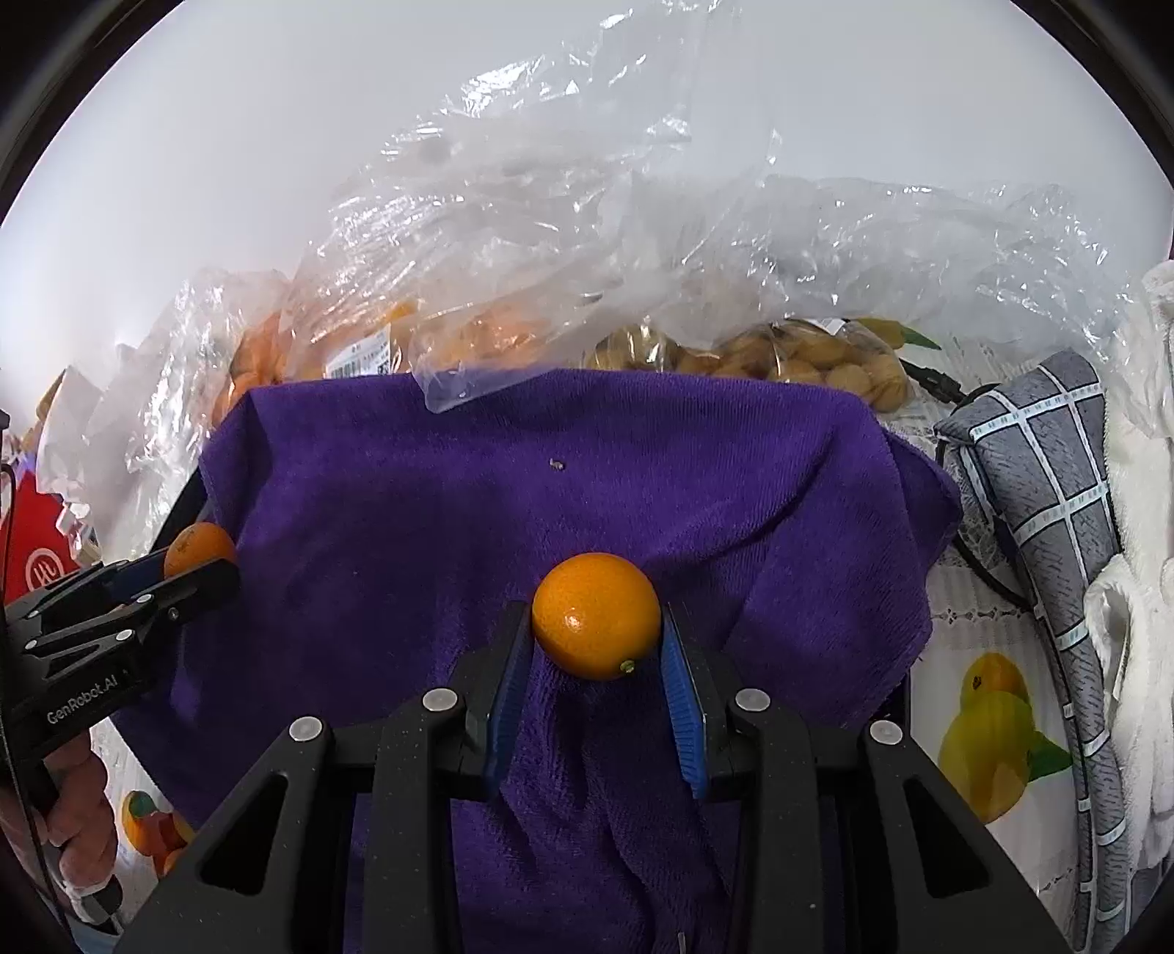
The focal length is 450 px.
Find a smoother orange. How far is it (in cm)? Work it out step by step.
Position in the image: (593, 610)
Edges: (552, 660), (641, 571)
Apparent size = √((641 − 552)² + (660 − 571)²) = 126 px
Actual size ≈ 3.1 cm
Distance from the camera = focal length × actual size / apparent size = 450 × 3.1 / 126 = 11.1 cm
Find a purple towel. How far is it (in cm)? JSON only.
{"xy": [385, 525], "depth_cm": 17.6}
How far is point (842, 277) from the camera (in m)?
0.113
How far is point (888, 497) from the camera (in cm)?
11.9
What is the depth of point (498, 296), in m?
0.179
